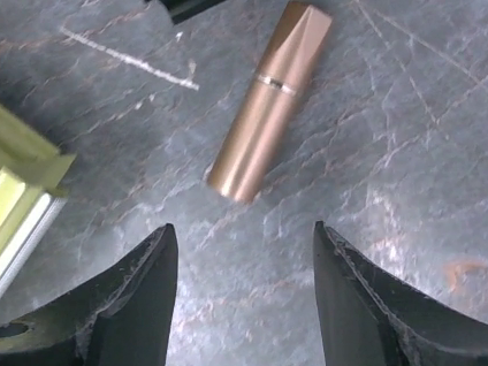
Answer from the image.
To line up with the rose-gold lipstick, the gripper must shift right.
